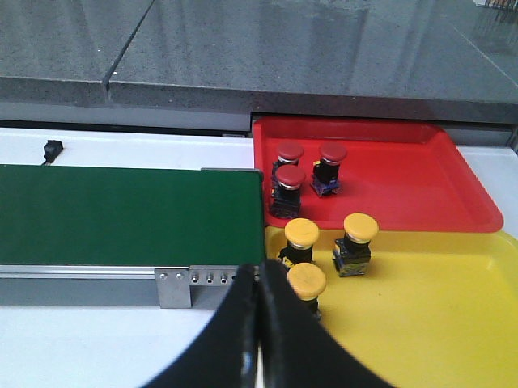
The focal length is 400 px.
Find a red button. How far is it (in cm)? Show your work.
Pixel: (290, 174)
Edge pixels: (275, 175), (305, 175)
Span in the image = 305 - 275 = 30 px
Actual span ≈ 3.7 cm
Distance = focal length × actual span / span in the image = 400 × 3.7 / 30 = 49.3 cm
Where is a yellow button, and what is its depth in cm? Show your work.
Pixel: (306, 278)
Edge pixels: (297, 264), (318, 295)
Span in the image = √((318 - 297)² + (295 - 264)²) = 37 px
Actual span ≈ 3.5 cm
Distance = focal length × actual span / span in the image = 400 × 3.5 / 37 = 37.8 cm
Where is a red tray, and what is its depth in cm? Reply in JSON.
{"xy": [405, 175], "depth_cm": 62.4}
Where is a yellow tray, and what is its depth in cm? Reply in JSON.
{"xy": [429, 319], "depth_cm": 43.9}
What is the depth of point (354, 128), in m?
0.669
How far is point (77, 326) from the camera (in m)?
0.412
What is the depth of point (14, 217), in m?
0.426
